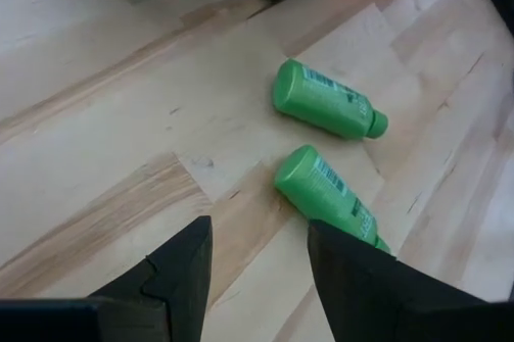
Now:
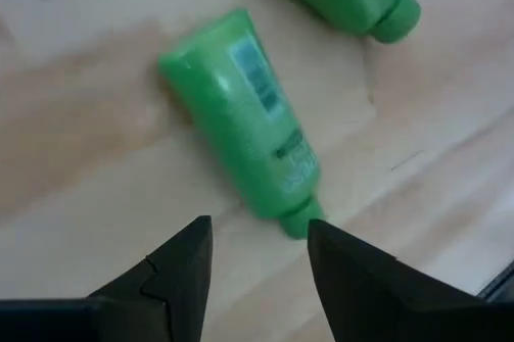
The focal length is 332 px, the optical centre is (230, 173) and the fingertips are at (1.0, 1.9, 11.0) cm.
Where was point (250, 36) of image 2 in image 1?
[319, 156]
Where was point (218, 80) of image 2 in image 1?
[312, 182]
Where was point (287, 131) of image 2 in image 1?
[353, 199]
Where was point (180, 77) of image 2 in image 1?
[289, 187]
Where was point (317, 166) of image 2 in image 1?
[373, 217]
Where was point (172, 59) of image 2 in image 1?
[283, 180]
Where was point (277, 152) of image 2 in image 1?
[352, 213]
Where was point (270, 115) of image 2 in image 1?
[342, 193]
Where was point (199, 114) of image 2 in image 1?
[302, 204]
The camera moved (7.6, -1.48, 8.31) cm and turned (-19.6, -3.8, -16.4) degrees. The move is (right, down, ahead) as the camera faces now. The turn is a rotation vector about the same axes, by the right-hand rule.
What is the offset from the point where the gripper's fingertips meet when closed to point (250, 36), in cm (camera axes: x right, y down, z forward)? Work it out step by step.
In image 1: (319, 156)
Lens distortion: small
Without the rotation = (319, 156) rotated by (19.6, 3.8, 16.4) degrees = (368, 68)
Shift in x = 368 − 250 = 118 px
Pixels from centre = 368 − 230 = 138 px
Depth = (focal length × move right − pixels from centre × move ahead) / shift = (332 × 7.6 − 138 × 8.31) / 118 = (2523.2 − 1146.78) / 118 = 1376.42 / 118 = 11.7 cm
Right of the camera = (x − centre x) × depth / focal length = (250 − 230) × 11.7 / 332 = 0.7 cm
Down from the camera = (y − centre y) × depth / focal length = (36 − 173) × 11.7 / 332 = -4.8 cm
From the fingertips = (right, down, depth) − fingertips = (0.7, -4.8, 11.7) − (1.0, 1.9, 11.0) = (-0.3, -6.7, 0.7) cm
Between the fingers? no
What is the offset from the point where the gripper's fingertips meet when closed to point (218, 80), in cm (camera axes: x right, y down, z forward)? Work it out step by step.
In image 1: (312, 182)
Lens distortion: small
Without the rotation = (312, 182) rotated by (19.6, 3.8, 16.4) degrees = (350, 94)
Shift in x = 350 − 218 = 132 px
Pixels from centre = 350 − 230 = 120 px
Depth = (focal length × move right − pixels from centre × move ahead) / shift = (332 × 7.6 − 120 × 8.31) / 132 = (2523.2 − 997.2) / 132 = 1526 / 132 = 11.6 cm
Right of the camera = (x − centre x) × depth / focal length = (218 − 230) × 11.6 / 332 = -0.4 cm
Down from the camera = (y − centre y) × depth / focal length = (80 − 173) × 11.6 / 332 = -3.2 cm
From the fingertips = (right, down, depth) − fingertips = (-0.4, -3.2, 11.6) − (1.0, 1.9, 11.0) = (-1.4, -5.1, 0.6) cm
Between the fingers? no
